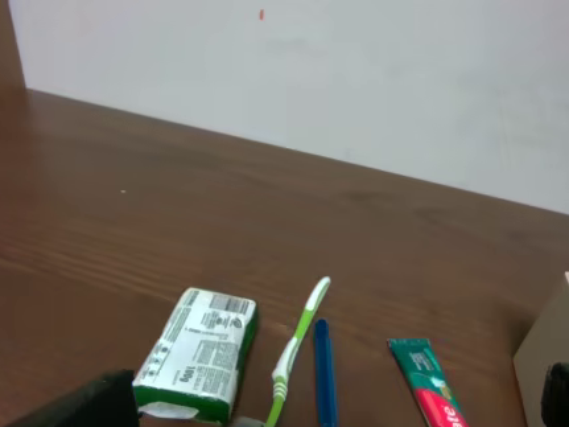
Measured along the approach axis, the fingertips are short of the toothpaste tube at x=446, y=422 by 11.9 centimeters.
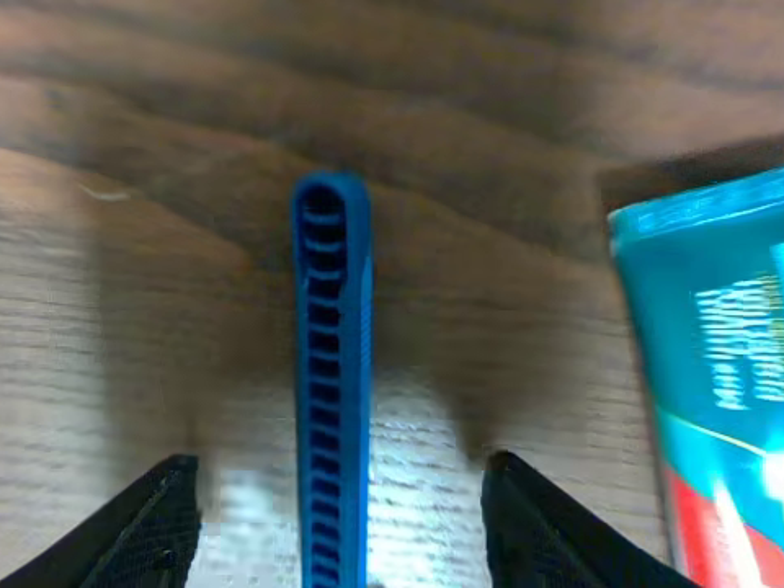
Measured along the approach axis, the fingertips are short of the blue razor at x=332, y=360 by 0.7 centimeters.
